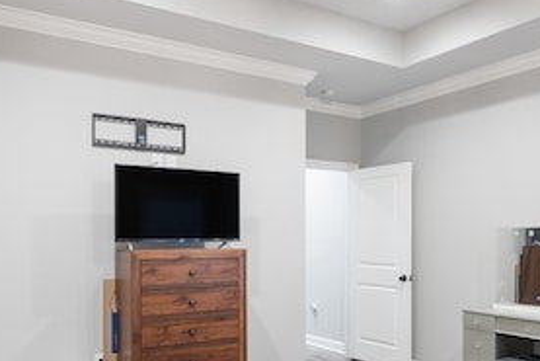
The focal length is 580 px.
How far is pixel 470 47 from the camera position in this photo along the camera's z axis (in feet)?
14.0

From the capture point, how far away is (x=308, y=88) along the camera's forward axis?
553 centimetres

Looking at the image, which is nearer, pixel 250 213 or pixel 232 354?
pixel 232 354

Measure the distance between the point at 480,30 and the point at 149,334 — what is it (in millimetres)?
3053

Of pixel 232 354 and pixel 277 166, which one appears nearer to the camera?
pixel 232 354

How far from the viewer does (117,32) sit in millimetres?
4296

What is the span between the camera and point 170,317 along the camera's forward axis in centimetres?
382

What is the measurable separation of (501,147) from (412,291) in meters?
1.59

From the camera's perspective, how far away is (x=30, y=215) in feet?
13.0

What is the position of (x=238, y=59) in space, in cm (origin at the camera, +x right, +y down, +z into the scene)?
(-21, -92, 473)

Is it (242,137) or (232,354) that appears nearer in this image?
(232,354)

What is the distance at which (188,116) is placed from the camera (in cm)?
456

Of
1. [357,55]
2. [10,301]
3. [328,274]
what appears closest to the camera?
[10,301]

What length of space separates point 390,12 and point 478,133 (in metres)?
1.29

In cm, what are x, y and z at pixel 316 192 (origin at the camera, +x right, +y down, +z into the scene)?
(60, 16, 713)

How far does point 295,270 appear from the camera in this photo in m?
4.87

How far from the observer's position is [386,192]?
5.56 metres

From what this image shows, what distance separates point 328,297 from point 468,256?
2237 millimetres

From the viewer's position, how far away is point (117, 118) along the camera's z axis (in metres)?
4.31

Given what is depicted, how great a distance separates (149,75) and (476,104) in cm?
265

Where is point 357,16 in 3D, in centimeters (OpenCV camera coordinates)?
(69, -122, 453)

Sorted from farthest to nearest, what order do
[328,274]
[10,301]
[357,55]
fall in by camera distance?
[328,274], [357,55], [10,301]

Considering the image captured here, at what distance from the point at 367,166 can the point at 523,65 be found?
203cm
